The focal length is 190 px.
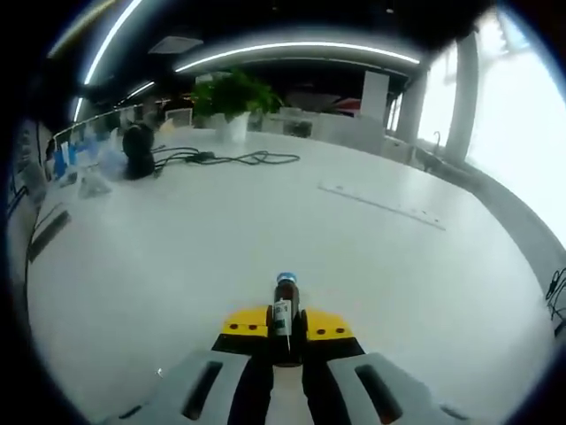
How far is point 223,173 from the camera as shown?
402 mm

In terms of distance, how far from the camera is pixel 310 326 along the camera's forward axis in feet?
0.271

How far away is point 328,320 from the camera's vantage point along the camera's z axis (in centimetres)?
8.8

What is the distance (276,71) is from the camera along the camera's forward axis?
156.57 inches

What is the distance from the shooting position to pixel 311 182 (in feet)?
1.288

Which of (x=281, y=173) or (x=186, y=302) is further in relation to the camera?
(x=281, y=173)

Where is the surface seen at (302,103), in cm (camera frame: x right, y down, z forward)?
(28.1, -311.5, 442.6)

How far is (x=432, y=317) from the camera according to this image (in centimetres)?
13.4

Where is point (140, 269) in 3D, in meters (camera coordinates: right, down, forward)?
(-0.170, 0.059, 0.151)

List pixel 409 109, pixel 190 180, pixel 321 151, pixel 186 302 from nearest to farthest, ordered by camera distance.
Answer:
pixel 186 302 → pixel 190 180 → pixel 321 151 → pixel 409 109

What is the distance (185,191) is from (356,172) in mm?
445

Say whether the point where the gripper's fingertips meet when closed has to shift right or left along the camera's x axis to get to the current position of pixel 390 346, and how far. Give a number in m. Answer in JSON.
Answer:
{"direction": "right", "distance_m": 0.074}

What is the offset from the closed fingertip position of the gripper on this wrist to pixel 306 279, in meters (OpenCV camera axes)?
(0.003, 0.007, 0.051)

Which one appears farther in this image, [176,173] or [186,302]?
[176,173]

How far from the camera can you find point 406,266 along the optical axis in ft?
0.660

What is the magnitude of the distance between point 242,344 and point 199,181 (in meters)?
0.365

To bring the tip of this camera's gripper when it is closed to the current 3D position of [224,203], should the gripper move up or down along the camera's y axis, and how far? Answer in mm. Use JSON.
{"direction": "up", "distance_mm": 78}

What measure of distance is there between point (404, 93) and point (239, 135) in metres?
5.241

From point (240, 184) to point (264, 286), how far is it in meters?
0.240

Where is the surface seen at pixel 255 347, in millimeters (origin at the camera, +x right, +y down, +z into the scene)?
(-15, 54, 63)

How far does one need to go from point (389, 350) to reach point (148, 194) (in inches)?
17.43

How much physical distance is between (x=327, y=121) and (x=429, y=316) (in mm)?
1432

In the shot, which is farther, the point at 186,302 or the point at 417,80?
the point at 417,80

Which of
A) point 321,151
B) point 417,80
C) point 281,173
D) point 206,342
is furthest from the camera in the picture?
point 417,80

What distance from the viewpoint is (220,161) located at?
0.466 m

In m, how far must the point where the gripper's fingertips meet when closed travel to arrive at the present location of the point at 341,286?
0.062

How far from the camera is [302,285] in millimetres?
172
